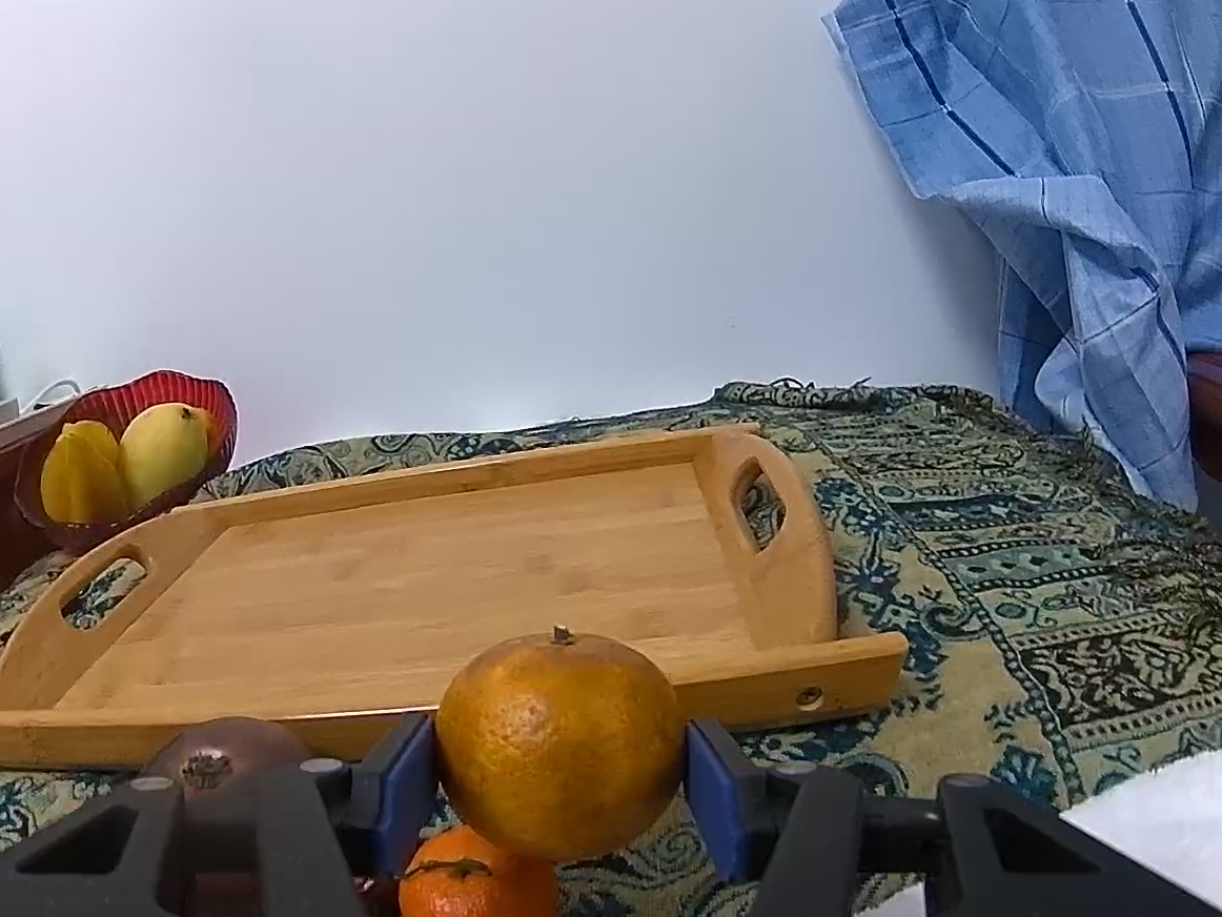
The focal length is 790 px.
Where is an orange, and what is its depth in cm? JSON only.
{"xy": [561, 735], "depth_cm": 12.7}
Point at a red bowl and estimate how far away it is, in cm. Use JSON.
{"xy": [110, 403], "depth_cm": 68.6}
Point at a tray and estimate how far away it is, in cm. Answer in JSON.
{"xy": [327, 607], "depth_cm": 34.9}
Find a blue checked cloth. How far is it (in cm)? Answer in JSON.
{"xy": [1093, 61], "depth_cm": 48.4}
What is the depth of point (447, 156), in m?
0.704
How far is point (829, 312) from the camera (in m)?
0.735
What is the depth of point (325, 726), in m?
0.236
